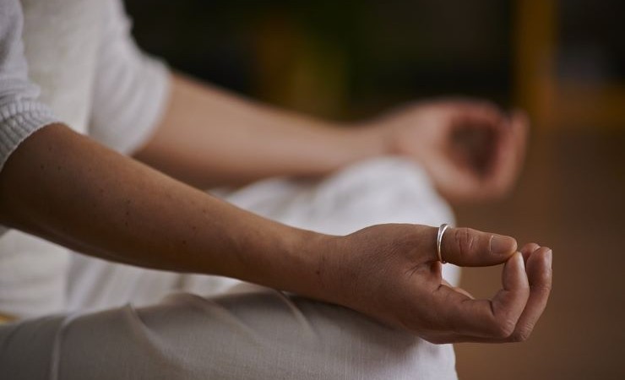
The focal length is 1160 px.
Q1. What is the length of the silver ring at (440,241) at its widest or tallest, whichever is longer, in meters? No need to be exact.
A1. 0.02

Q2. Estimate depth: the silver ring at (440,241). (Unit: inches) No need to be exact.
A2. 26

